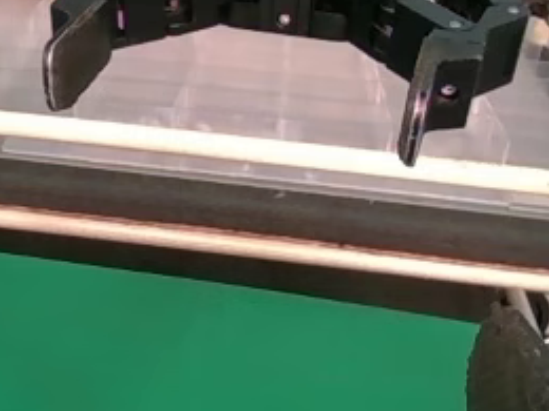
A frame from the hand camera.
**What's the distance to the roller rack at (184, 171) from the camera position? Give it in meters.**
1.079 m

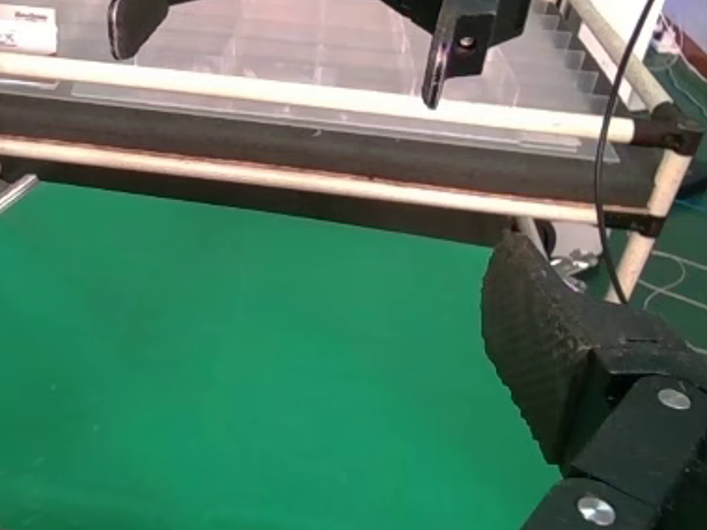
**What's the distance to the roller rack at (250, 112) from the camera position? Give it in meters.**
1.059 m

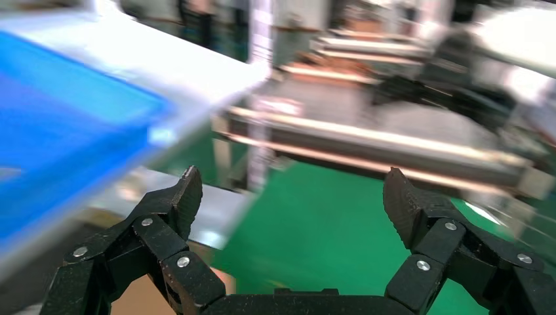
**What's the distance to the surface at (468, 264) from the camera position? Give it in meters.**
0.098 m

